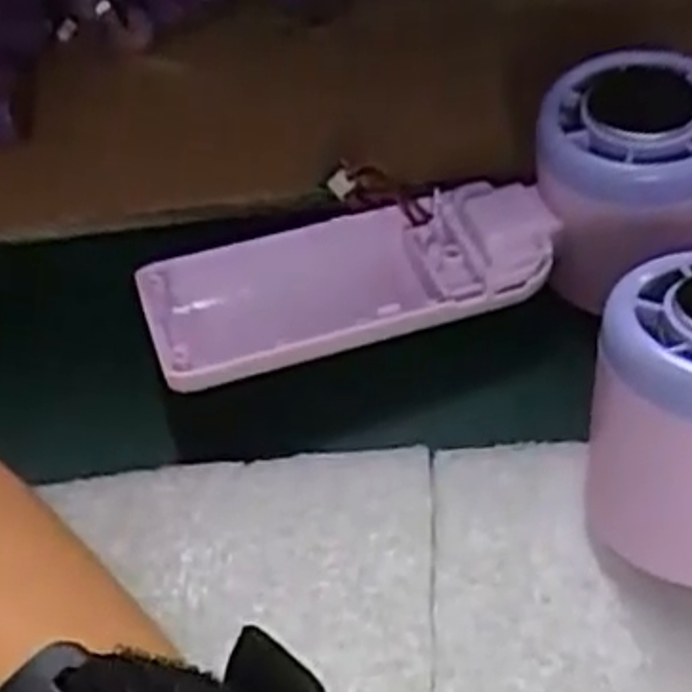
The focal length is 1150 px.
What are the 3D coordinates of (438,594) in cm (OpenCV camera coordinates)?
(2.1, 5.6, 25.7)

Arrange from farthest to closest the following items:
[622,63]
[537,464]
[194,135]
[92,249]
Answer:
[194,135]
[92,249]
[622,63]
[537,464]

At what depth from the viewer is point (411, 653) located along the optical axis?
0.249 m

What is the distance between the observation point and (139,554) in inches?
10.60

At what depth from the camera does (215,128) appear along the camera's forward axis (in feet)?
1.510

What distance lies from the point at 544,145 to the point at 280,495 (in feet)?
0.399

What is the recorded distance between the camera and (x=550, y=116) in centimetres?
31.6

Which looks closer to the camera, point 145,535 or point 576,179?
point 145,535

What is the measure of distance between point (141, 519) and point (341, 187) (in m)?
0.113

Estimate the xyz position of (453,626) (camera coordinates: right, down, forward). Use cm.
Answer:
(2.4, 6.2, 25.1)

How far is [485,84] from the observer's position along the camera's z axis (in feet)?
1.558

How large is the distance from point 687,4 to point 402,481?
0.279 meters

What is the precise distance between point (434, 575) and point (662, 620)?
0.052 meters

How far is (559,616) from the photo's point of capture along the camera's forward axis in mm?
250

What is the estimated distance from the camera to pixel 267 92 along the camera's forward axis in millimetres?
453

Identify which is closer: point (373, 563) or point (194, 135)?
point (373, 563)

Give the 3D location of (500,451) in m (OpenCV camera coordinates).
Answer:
(0.039, 0.026, 0.285)

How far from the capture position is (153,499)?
0.283 metres

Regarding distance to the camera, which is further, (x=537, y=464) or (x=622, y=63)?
(x=622, y=63)

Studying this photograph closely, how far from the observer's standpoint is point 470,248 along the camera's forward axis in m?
0.312

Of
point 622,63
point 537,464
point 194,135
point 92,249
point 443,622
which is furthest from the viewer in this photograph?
point 194,135

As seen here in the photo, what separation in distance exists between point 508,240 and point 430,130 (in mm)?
198

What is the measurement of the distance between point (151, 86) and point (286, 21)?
56 millimetres
